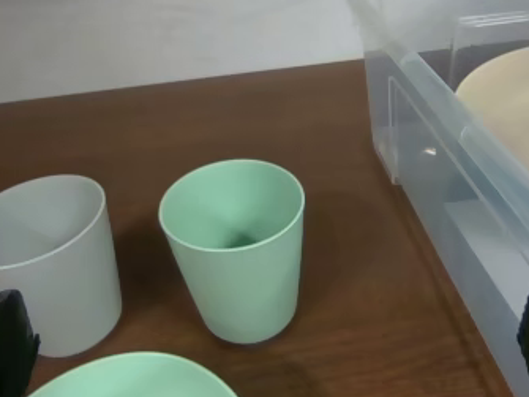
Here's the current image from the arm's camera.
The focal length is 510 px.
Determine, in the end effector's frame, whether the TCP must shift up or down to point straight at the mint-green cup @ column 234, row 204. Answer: Down
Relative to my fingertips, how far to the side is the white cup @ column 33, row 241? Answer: 15.2 centimetres to the left
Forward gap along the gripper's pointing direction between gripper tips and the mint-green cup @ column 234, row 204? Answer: Approximately 19.3 centimetres
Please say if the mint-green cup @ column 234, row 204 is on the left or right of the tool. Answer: Left
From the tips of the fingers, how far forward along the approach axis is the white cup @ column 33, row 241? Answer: Approximately 17.9 centimetres
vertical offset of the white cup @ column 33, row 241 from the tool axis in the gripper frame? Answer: 12.3 centimetres down
